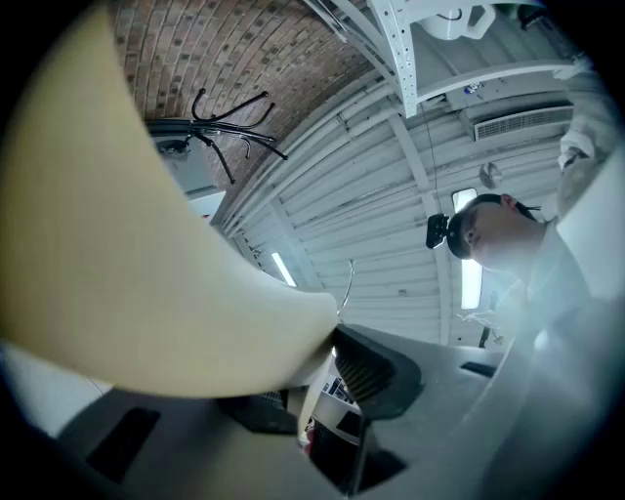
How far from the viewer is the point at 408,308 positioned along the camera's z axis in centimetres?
191.5

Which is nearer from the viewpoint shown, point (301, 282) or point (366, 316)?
point (366, 316)

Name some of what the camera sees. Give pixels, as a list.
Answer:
- wooden hanger [147, 255]

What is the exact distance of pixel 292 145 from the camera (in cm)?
131.4

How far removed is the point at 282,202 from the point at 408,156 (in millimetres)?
1849

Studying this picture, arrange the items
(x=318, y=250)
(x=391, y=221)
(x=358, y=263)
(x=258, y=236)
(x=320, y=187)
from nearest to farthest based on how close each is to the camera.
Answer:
(x=391, y=221) → (x=320, y=187) → (x=358, y=263) → (x=318, y=250) → (x=258, y=236)

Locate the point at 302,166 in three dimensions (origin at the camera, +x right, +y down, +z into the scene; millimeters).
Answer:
(-122, -886, 1400)

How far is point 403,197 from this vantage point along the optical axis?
1.362 m

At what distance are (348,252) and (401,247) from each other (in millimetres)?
730

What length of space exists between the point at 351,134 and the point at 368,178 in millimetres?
570

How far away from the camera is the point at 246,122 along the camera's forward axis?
88.2 centimetres

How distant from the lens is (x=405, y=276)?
1.747m

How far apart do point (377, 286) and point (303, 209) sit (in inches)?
62.93

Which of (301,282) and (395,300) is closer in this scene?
(395,300)

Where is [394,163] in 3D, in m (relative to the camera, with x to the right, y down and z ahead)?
(0.809, -0.900, 1.264)

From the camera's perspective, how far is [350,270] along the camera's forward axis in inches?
87.27

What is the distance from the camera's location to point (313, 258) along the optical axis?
2.513 m

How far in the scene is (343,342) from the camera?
0.087 m
